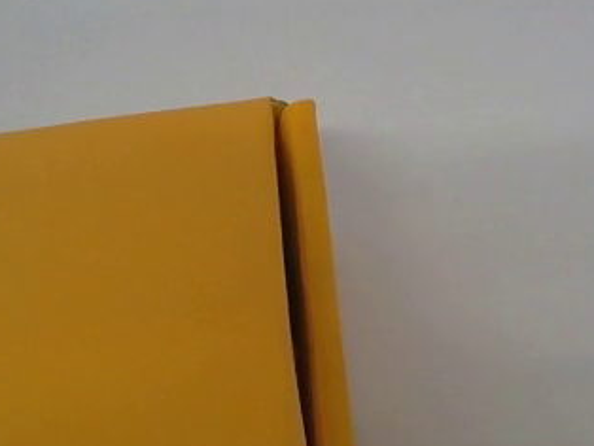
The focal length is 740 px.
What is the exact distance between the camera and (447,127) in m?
0.204

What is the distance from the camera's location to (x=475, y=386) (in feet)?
0.503

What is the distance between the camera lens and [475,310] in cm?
16.6

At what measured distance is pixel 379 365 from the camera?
159 mm

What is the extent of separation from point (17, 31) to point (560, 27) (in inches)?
6.85

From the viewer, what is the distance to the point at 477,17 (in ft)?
0.770

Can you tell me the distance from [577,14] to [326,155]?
9.7 centimetres

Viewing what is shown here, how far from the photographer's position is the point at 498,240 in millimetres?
178

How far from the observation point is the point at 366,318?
16.7 centimetres

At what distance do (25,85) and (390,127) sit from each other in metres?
0.113

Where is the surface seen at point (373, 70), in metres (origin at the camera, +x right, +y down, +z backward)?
(0.023, -0.044, -0.222)

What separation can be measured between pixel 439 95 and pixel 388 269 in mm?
63

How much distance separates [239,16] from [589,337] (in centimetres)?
15.1

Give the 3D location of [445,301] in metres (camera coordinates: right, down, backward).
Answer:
(0.034, 0.018, -0.168)

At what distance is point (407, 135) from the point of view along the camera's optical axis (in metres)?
0.204

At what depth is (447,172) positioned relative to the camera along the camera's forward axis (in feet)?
0.636

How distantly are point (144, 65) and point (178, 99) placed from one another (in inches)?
0.84

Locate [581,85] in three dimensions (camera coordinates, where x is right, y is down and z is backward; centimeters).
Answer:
(8.1, -3.9, -21.1)
